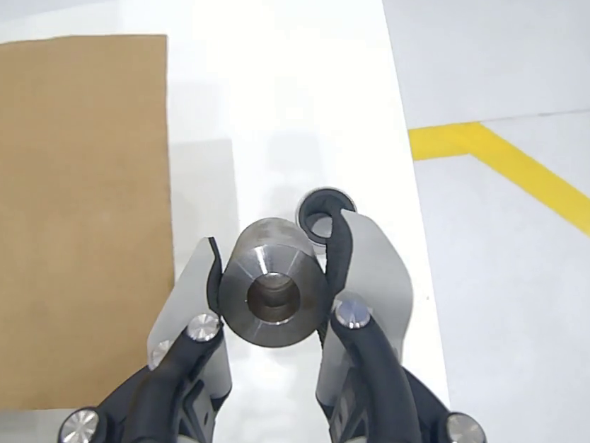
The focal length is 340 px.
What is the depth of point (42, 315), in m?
0.188
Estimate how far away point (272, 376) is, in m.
0.334
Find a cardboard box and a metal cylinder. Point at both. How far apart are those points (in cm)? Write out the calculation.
Cardboard box: pixel (31, 154), depth ≈ 19.8 cm
Metal cylinder: pixel (273, 292), depth ≈ 11.4 cm
Gap across the image ≈ 16.4 cm
Depth gap = 19.8 - 11.4 = 8.4 cm
Distance = sqrt(gap across the image^2 + depth gap^2) = sqrt(16.4^2 + 8.4^2) = 18.4 cm
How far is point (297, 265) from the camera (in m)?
0.104
